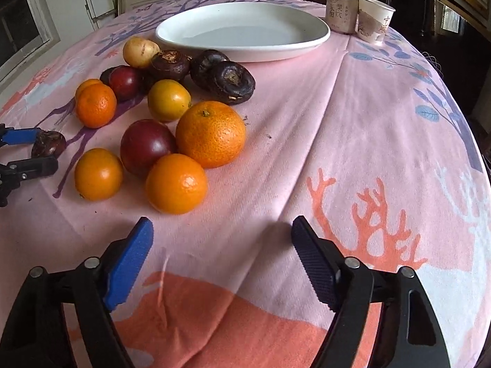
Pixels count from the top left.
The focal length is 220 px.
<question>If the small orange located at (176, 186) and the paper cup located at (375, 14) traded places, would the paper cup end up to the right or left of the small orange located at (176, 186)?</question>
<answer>left</answer>
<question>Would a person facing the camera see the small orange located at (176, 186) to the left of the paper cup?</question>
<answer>no</answer>
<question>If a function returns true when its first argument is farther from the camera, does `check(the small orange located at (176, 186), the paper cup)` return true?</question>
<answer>no</answer>
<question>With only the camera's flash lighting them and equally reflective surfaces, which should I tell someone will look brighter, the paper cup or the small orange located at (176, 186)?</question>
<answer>the small orange</answer>
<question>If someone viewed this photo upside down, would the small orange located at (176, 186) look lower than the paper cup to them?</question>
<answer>no</answer>
